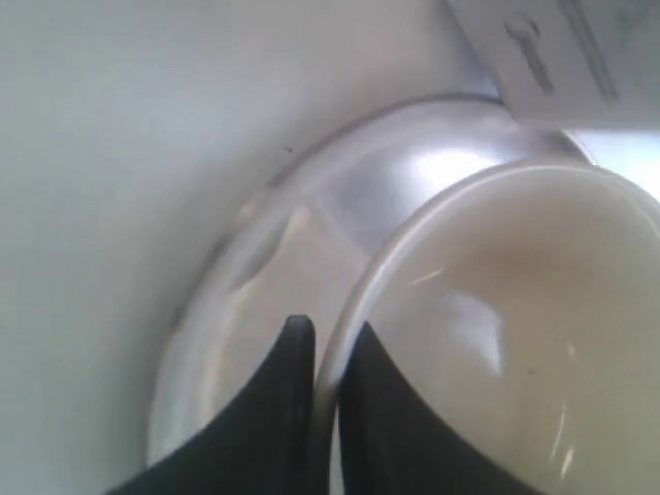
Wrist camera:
1. If I'm looking through this camera, how far away is the silver tray at <268, 267>? Measure in m. Leave out the unit.
0.190
2. What's the z-distance of the spot at <206, 155> from the camera? Measure in m. Leave out the unit.
0.182
3. Which of the spot at <200, 444> and the spot at <419, 98> is the camera farther from?
spot at <419, 98>
4. Between the spot at <206, 155> and the silver tray at <268, 267>, how far is it? Measure in m. Leave out the unit.
0.047
5. depth of the spot at <187, 122> relative to the spot at <229, 448>, how much more
Measure in m. Leave out the unit.
0.110
